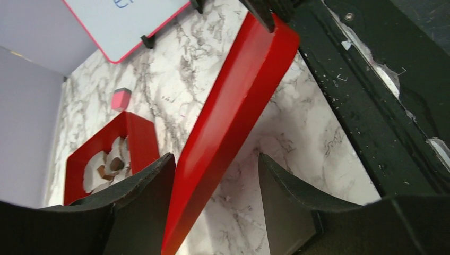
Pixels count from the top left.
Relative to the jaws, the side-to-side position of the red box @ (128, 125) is 16.7 cm left.
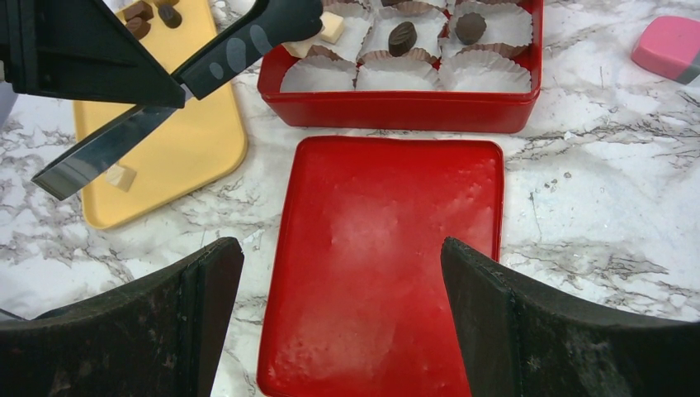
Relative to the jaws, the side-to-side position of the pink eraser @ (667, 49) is 26.8 cm right.
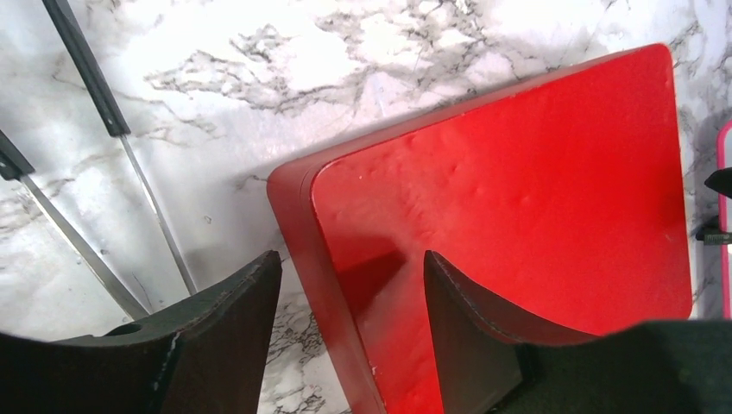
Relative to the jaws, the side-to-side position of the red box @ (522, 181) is 8.4 cm right.
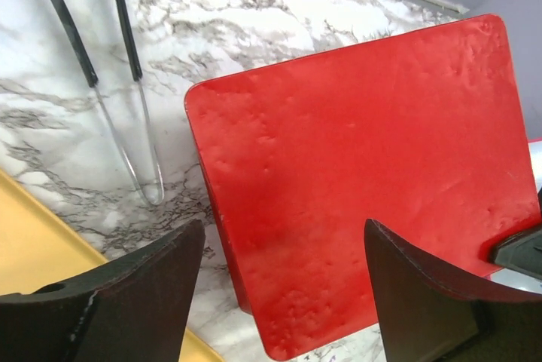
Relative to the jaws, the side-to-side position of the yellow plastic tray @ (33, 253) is 18.6 cm left.
